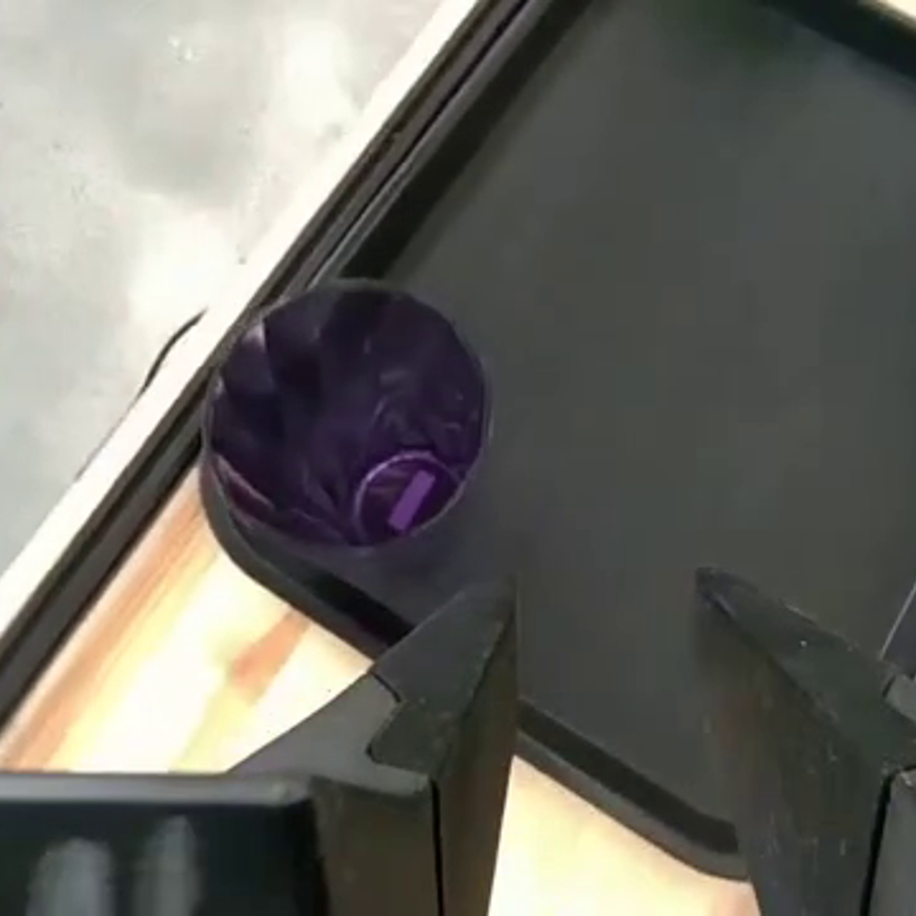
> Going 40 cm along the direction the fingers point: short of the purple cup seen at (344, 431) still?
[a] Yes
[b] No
[b] No
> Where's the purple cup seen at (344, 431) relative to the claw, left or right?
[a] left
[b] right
[a] left
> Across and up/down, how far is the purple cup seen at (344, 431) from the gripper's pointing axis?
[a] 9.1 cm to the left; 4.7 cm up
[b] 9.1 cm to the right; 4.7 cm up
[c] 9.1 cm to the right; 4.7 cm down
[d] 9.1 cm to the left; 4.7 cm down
[d] 9.1 cm to the left; 4.7 cm down
